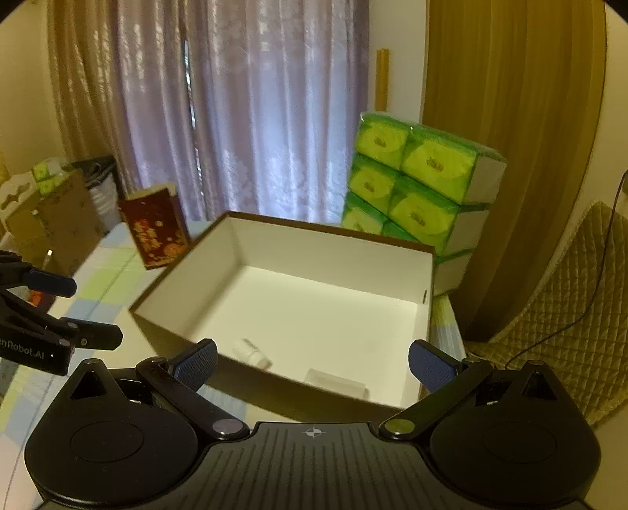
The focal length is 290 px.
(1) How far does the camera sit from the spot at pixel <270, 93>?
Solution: I'd estimate 110.2 centimeters.
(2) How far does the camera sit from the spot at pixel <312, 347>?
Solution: I'd estimate 39.3 centimeters.
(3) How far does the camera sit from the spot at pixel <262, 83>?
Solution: I'd estimate 107.2 centimeters.
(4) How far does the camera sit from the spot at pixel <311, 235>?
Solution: I'd estimate 42.8 centimeters.
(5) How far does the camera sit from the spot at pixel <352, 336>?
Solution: I'd estimate 40.4 centimeters.
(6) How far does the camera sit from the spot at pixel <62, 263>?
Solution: I'd estimate 84.9 centimeters.
